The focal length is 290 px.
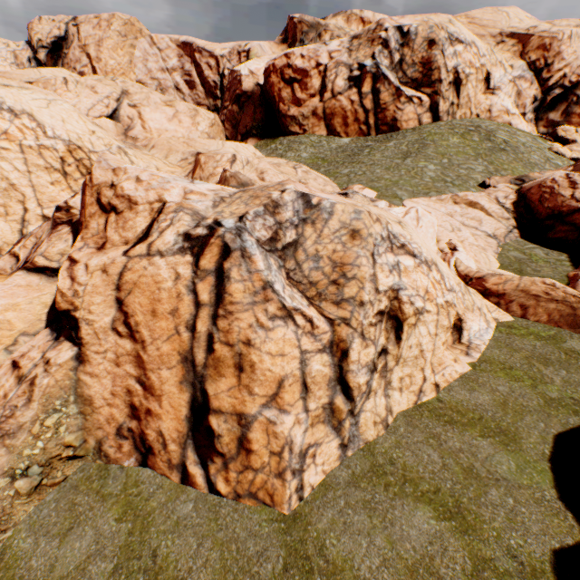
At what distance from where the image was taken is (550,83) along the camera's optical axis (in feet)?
156

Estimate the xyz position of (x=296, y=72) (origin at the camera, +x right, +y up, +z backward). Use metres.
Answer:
(1.01, 32.25, -42.91)

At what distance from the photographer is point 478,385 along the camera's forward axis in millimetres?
10602

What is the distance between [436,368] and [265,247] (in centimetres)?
764

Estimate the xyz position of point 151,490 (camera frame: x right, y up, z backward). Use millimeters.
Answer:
(-4162, -6046, -8734)

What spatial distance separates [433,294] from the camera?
10.3 metres

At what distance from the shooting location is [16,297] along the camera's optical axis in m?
11.5

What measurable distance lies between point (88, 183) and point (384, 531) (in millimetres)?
14979

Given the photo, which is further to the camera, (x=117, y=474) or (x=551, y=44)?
(x=551, y=44)

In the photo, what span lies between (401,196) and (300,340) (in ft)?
69.8

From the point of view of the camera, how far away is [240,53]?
185ft

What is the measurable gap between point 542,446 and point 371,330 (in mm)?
6010

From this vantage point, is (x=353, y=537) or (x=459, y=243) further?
(x=459, y=243)

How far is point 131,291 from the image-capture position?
9.27 metres

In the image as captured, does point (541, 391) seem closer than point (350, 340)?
No

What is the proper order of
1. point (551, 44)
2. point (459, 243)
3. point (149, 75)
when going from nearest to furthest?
point (459, 243) < point (551, 44) < point (149, 75)

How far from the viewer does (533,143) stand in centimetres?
3841

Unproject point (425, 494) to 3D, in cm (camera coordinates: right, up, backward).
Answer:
(365, -551, -782)

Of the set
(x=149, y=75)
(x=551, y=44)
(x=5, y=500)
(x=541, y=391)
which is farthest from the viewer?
(x=149, y=75)

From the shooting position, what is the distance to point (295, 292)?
9.24m

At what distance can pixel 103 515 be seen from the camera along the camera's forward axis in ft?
27.2

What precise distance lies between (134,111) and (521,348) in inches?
1722

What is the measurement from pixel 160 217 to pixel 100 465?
8.48m
